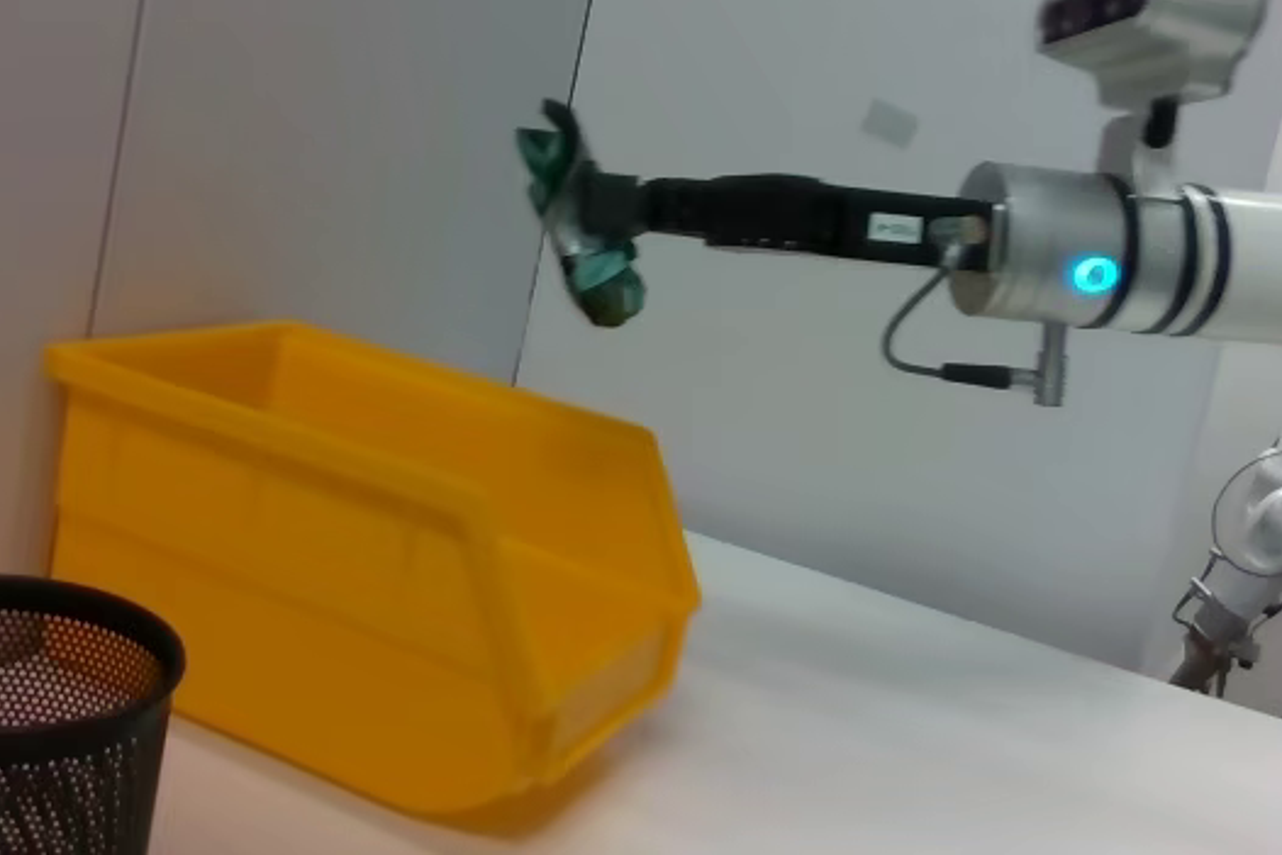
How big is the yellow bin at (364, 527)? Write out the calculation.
Physical span: about 23.8 cm
Edges: (55, 481), (677, 665)
Span in the image = sqrt((677 - 55)^2 + (665 - 481)^2) = 649 px
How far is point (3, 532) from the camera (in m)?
0.532
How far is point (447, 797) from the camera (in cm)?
48.4
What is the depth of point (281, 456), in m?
0.495
